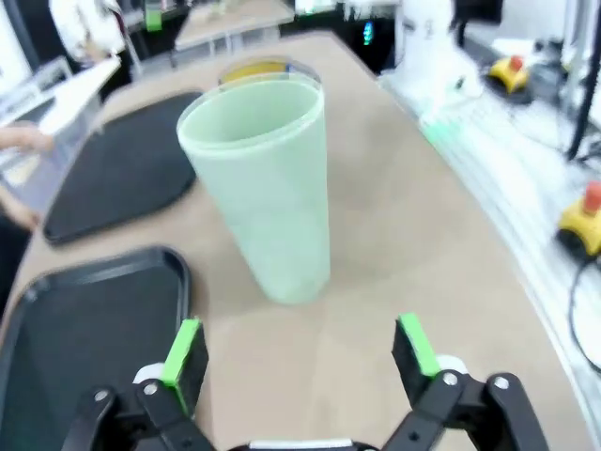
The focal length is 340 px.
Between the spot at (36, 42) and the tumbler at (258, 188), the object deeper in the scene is the spot at (36, 42).
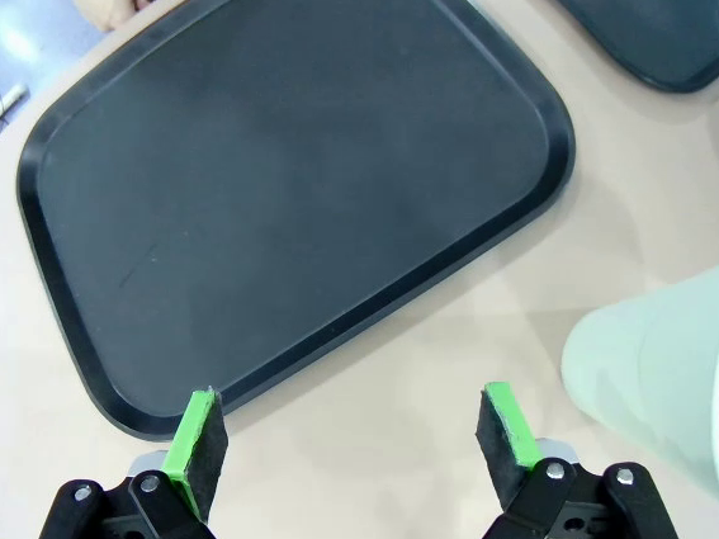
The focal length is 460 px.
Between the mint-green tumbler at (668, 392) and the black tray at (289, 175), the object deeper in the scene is the black tray.
